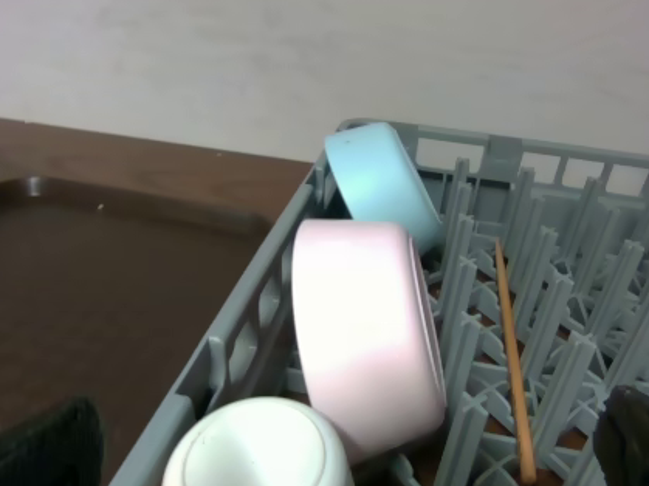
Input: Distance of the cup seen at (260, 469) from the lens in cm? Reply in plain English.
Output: It's 15.0cm away.
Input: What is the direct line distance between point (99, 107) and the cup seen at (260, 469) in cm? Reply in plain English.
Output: approx 62.8cm
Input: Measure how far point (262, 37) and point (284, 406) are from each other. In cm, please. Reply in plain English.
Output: About 49.5cm apart.
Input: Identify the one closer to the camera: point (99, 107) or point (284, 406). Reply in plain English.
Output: Point (284, 406) is nearer.
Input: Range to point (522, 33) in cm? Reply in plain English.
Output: It's roughly 50.9cm from the lens.
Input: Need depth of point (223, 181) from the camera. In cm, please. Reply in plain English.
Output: Maybe 56.7cm.
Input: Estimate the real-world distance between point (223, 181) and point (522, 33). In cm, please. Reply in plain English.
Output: Roughly 35.3cm in a straight line.
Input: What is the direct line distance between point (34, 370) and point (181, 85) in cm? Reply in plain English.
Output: Best guess: 40.9cm.
